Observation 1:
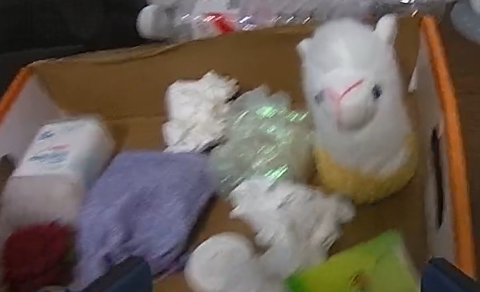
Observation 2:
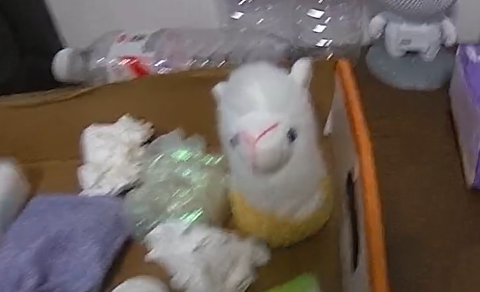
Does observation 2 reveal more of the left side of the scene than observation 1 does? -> no
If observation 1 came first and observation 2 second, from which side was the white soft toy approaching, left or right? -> right
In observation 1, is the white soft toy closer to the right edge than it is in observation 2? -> yes
